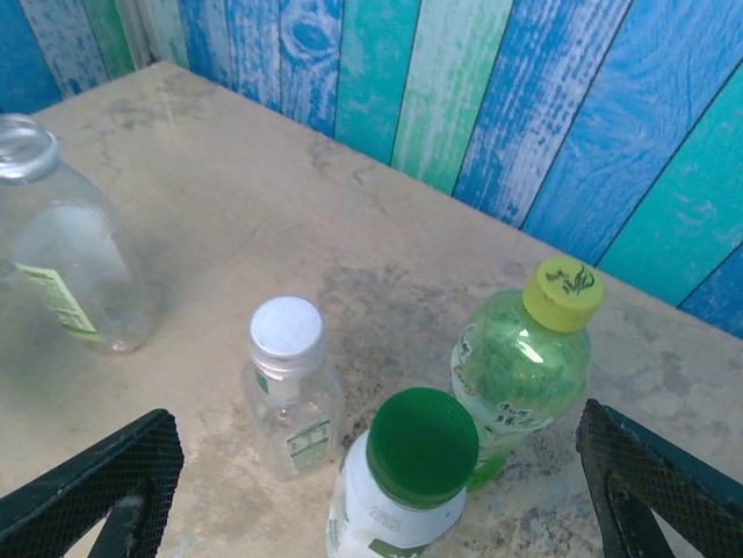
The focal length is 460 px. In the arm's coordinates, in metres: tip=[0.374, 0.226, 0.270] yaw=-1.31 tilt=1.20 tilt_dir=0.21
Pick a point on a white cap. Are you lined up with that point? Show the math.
White cap: at (288, 328)
Spot straight below the gripper: below the picture
Offset right in the picture ≈ -0.034 m
Offset up in the picture ≈ 0.094 m
Picture right, in the arm's axes = (cos(yaw), sin(yaw)) = (cos(-1.31), sin(-1.31)) = (0.258, -0.966)
Picture up, in the arm's axes = (-sin(yaw), cos(yaw)) = (0.966, 0.258)
Move = offset right * picture right + offset up * picture up = -0.034 * (0.258, -0.966) + 0.094 * (0.966, 0.258) = (0.082, 0.057) m
New position = tip + move = (0.374, 0.226) + (0.082, 0.057) = (0.456, 0.283) m
Length of the move = sqrt(0.082^2 + 0.057^2) = 0.100 m
Lined up (within 0.02 m)? 0.100 >= 0.02, so no
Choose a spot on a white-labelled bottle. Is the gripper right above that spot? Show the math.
White-labelled bottle: at (389, 523)
Spot straight below the gripper: below the picture
Offset right in the picture ≈ 0.017 m
Offset up in the picture ≈ 0.005 m
Picture right, in the arm's axes = (cos(yaw), sin(yaw)) = (cos(-1.31), sin(-1.31)) = (0.258, -0.966)
Picture up, in the arm's axes = (-sin(yaw), cos(yaw)) = (0.966, 0.258)
Move = offset right * picture right + offset up * picture up = 0.017 * (0.258, -0.966) + 0.005 * (0.966, 0.258) = (0.009, -0.015) m
New position = tip + move = (0.374, 0.226) + (0.009, -0.015) = (0.383, 0.211) m
Length of the move = sqrt(0.009^2 + (-0.015)^2) = 0.017 m
Lined up (within 0.02 m)? 0.017 < 0.02, so yes
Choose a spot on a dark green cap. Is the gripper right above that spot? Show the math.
Dark green cap: at (423, 444)
Spot straight below the gripper: below the picture
Offset right in the picture ≈ 0.024 m
Offset up in the picture ≈ 0.023 m
Picture right, in the arm's axes = (cos(yaw), sin(yaw)) = (cos(-1.31), sin(-1.31)) = (0.258, -0.966)
Picture up, in the arm's axes = (-sin(yaw), cos(yaw)) = (0.966, 0.258)
Move = offset right * picture right + offset up * picture up = 0.024 * (0.258, -0.966) + 0.023 * (0.966, 0.258) = (0.028, -0.017) m
New position = tip + move = (0.374, 0.226) + (0.028, -0.017) = (0.402, 0.209) m
Length of the move = sqrt(0.028^2 + (-0.017)^2) = 0.033 m
Lined up (within 0.02 m)? 0.033 >= 0.02, so no
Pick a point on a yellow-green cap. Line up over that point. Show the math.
Yellow-green cap: at (564, 292)
Spot straight below the gripper: below the picture
Offset right in the picture ≈ 0.084 m
Offset up in the picture ≈ 0.081 m
Picture right, in the arm's axes = (cos(yaw), sin(yaw)) = (cos(-1.31), sin(-1.31)) = (0.258, -0.966)
Picture up, in the arm's axes = (-sin(yaw), cos(yaw)) = (0.966, 0.258)
Move = offset right * picture right + offset up * picture up = 0.084 * (0.258, -0.966) + 0.081 * (0.966, 0.258) = (0.100, -0.060) m
New position = tip + move = (0.374, 0.226) + (0.100, -0.060) = (0.474, 0.166) m
Length of the move = sqrt(0.100^2 + (-0.060)^2) = 0.117 m
Lined up before the move (within 0.02 m)? 0.117 >= 0.02, so no
